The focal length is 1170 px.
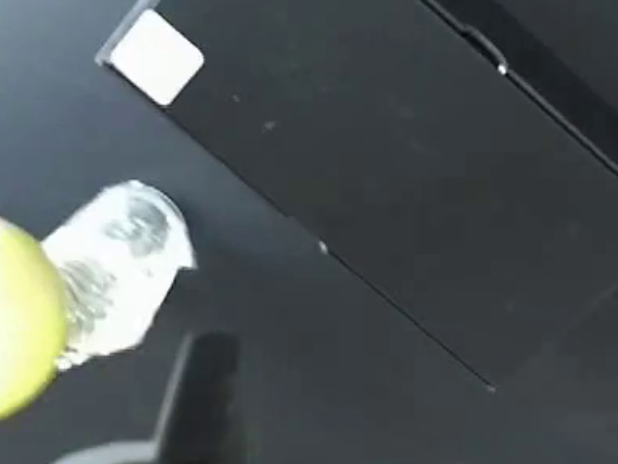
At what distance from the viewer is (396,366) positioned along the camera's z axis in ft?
1.813

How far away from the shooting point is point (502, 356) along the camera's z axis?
1.478 feet

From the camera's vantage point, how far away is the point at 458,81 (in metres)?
0.410

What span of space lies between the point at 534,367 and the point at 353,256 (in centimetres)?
13.9

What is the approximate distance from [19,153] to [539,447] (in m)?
0.282

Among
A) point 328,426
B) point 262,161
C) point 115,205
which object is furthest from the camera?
point 328,426

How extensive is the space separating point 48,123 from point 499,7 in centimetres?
21.0

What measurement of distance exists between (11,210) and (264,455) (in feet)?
0.569

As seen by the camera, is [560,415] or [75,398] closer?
[560,415]

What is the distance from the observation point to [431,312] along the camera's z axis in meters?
0.449

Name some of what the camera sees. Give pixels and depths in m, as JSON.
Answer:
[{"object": "black box", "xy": [404, 113], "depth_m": 0.419}]

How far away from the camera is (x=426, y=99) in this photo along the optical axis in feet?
1.362

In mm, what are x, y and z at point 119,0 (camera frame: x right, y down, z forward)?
(-81, -99, 505)

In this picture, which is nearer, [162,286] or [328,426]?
[162,286]

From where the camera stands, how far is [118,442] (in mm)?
602

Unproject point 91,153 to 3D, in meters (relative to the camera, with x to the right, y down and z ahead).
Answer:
(-0.099, -0.036, 0.537)

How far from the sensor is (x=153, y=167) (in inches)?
21.04

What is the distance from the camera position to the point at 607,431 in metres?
0.545
